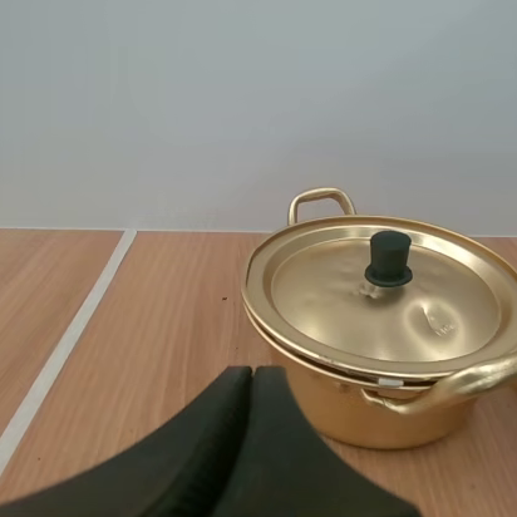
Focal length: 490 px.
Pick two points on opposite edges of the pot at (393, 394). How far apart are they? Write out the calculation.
Real size: about 18.7 cm
Edge pixels: (320, 189), (461, 424)
Size in pixels = sqrt((461 - 320)^2 + (424 - 189)^2) = 274 px
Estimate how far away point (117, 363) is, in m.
0.328
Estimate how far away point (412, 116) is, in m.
0.439
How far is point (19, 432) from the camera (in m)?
0.276
